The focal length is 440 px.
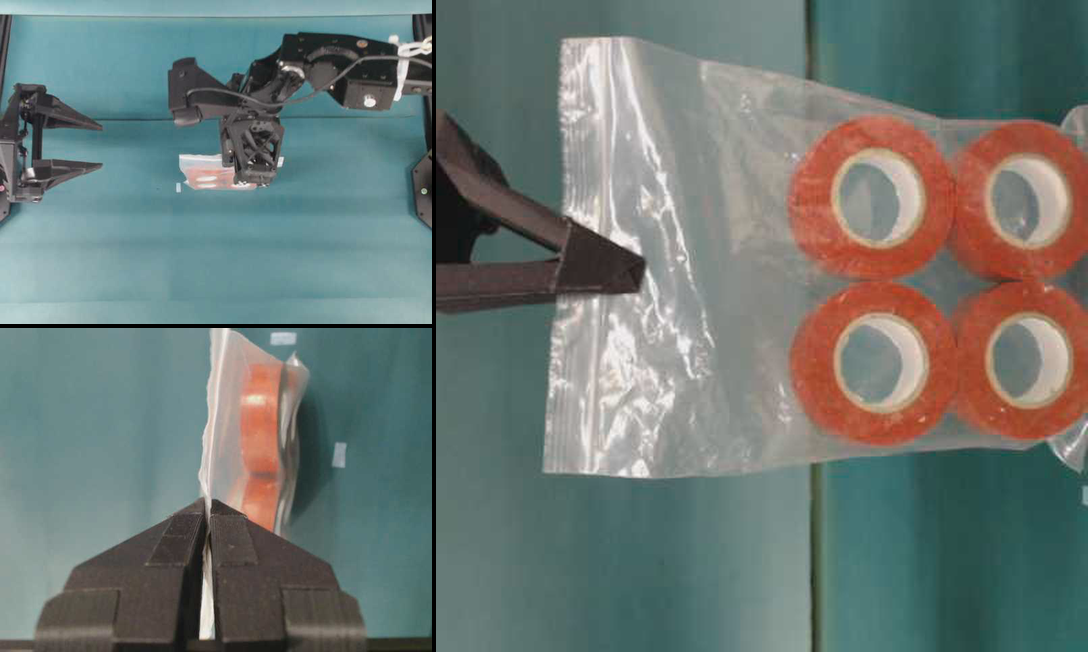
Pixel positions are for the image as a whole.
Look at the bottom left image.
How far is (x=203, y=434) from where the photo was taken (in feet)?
1.110

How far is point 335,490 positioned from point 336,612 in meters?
0.267

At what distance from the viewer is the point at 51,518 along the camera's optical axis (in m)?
0.385

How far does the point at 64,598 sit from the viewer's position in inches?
3.13

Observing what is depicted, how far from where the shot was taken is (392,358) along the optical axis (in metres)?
0.304

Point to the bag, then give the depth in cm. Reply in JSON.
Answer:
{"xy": [259, 429], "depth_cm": 22.7}

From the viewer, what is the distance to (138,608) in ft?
0.256

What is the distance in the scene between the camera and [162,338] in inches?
13.03

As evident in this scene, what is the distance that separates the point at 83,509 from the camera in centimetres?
37.8

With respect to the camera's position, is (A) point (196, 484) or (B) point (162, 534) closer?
(B) point (162, 534)

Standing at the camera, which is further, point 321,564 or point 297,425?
point 297,425

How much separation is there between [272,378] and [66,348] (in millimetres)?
197

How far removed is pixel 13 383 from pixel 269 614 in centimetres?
35.4

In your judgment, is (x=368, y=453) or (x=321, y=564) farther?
(x=368, y=453)

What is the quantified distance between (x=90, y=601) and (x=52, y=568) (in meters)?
0.345

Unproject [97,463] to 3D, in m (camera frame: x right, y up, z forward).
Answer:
(-0.096, 0.028, 0.365)

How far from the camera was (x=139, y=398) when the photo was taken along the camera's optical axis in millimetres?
345

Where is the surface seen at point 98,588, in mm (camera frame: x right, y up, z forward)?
(-21, -17, 81)
